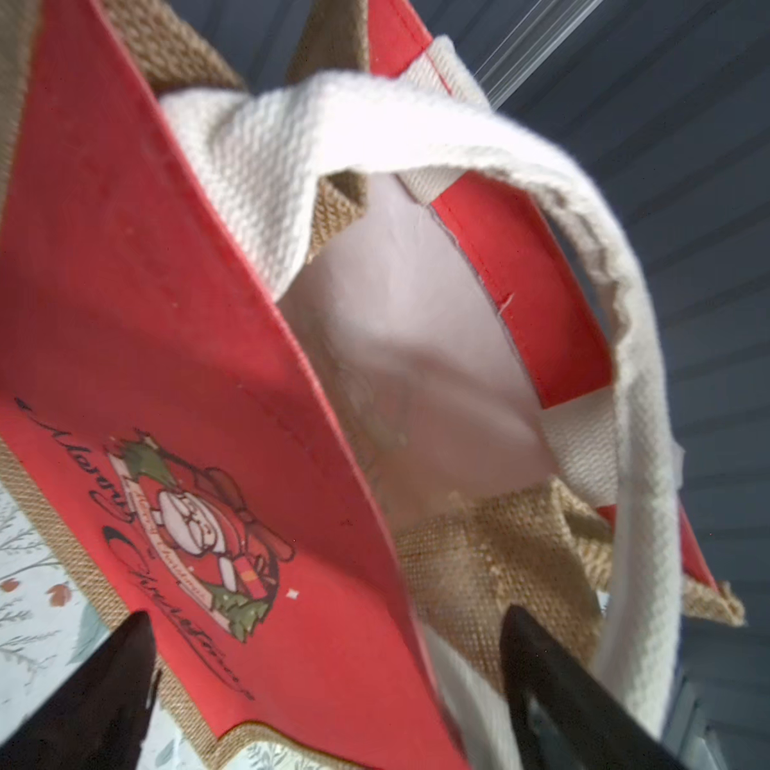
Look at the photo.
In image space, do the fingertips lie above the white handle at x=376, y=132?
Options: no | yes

no

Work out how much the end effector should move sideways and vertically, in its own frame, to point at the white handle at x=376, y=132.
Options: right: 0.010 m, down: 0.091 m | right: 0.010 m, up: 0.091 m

right: 0.010 m, up: 0.091 m

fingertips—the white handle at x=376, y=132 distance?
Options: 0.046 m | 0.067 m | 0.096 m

0.096 m

